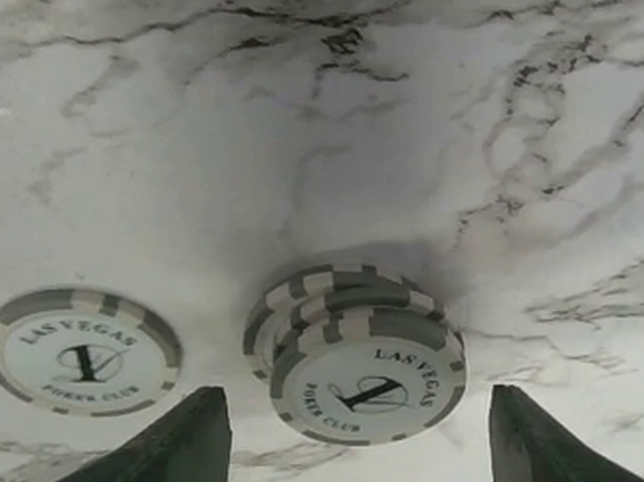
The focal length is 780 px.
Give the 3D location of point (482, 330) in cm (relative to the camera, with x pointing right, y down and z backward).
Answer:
(3.6, 2.0, -17.1)

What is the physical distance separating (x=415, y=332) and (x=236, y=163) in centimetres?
4.5

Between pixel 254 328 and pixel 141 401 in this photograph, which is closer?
pixel 254 328

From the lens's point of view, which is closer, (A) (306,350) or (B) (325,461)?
(A) (306,350)

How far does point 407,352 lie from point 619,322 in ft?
0.183

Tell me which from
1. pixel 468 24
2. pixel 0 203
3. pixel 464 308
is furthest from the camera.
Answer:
pixel 464 308

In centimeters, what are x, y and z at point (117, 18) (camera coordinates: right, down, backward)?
(-3.0, -3.2, -11.9)

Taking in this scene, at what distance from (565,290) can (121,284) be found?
0.301ft

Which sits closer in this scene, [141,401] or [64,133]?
[64,133]

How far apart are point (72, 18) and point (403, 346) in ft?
0.257

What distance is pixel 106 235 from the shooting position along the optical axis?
0.148 meters

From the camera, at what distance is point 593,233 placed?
15.2 centimetres

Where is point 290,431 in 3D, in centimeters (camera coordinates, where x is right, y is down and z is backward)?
(-0.8, 4.8, -19.6)

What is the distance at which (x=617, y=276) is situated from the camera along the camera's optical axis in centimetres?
16.0

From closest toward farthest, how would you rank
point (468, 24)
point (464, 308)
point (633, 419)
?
point (468, 24) < point (464, 308) < point (633, 419)

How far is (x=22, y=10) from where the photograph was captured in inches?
4.65

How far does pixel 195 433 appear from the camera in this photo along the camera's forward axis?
120mm

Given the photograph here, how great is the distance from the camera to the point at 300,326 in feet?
0.497

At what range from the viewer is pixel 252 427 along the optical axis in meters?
0.193

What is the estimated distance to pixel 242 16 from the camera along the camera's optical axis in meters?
0.119

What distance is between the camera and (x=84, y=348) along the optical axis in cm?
16.9

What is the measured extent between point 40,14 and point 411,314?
0.262 ft

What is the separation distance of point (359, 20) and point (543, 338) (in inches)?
3.49
